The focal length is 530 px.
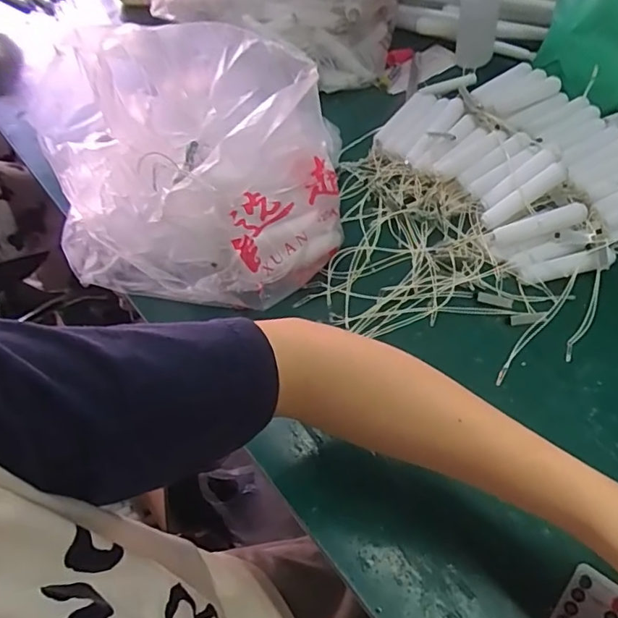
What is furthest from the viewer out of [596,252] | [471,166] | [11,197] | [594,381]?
[11,197]

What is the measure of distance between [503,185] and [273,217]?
227 millimetres

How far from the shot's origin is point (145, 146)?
501mm

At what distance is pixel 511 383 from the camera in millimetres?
421

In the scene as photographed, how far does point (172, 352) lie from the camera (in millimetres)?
280

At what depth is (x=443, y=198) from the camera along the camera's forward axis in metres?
0.54

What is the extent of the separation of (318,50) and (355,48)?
0.200 ft

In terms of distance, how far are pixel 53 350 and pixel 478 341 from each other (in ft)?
1.09

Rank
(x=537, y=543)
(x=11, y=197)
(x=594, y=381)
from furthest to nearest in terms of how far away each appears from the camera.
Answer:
(x=11, y=197)
(x=594, y=381)
(x=537, y=543)

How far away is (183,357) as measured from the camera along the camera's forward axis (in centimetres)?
28.1

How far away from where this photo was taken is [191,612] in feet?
1.22

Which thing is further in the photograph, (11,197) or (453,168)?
(11,197)

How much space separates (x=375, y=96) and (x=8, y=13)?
870mm

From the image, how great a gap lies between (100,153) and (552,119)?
1.563 ft

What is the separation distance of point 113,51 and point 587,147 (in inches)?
18.74

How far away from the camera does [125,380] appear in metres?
0.26

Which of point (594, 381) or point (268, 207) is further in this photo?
point (268, 207)

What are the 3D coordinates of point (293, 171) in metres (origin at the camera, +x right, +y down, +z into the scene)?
(-0.012, -0.115, 0.462)

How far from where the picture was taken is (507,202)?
50.7 centimetres

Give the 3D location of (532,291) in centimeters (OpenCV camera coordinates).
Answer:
(20.6, -1.6, 47.8)

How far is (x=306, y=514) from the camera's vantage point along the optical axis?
38.0 cm

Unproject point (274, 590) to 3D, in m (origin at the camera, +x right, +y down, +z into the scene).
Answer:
(-0.039, 0.325, 0.598)

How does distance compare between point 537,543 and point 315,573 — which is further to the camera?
point 315,573
